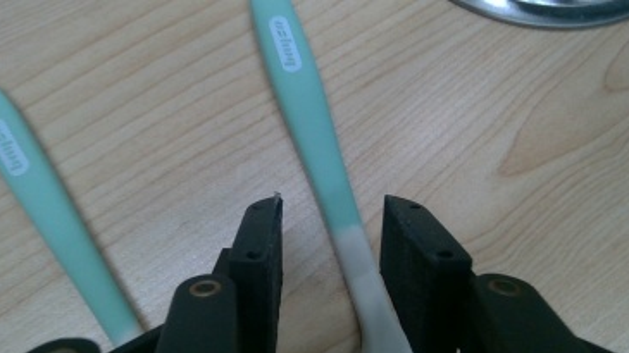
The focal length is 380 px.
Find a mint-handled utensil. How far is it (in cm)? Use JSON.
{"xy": [4, 133], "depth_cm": 12.8}
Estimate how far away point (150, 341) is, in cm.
6.5
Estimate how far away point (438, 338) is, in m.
0.076
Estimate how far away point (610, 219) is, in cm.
12.9
